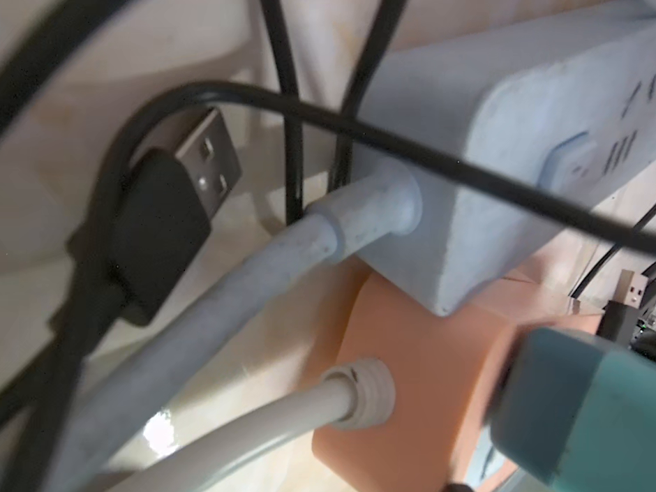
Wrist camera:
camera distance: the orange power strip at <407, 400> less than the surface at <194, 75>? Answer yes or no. no
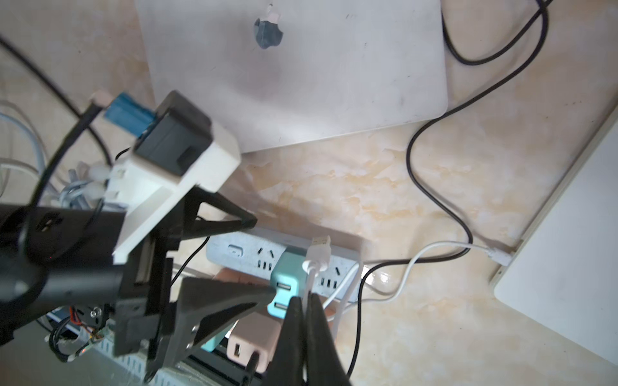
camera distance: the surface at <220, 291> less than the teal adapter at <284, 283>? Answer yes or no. yes
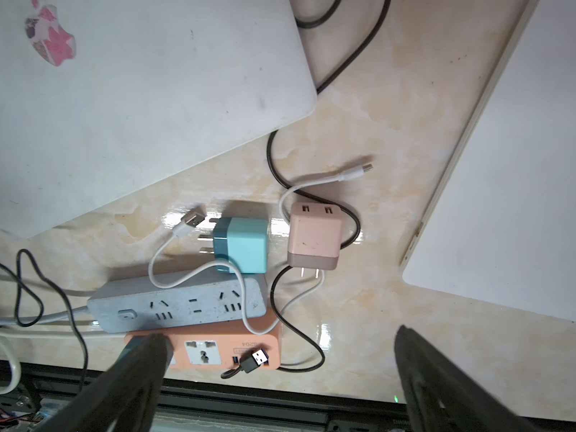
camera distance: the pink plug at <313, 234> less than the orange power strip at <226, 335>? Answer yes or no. yes
